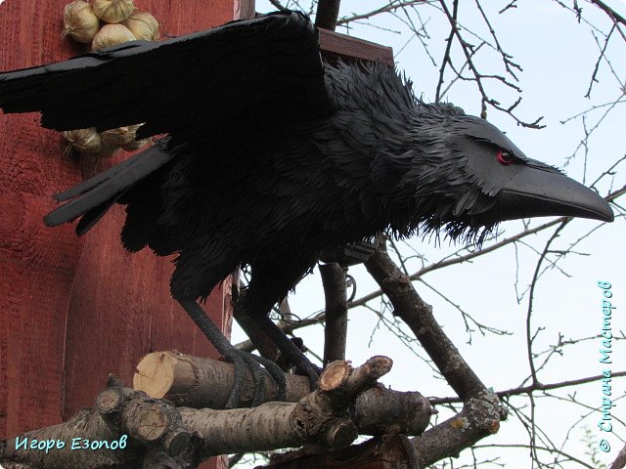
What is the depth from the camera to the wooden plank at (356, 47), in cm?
269.5
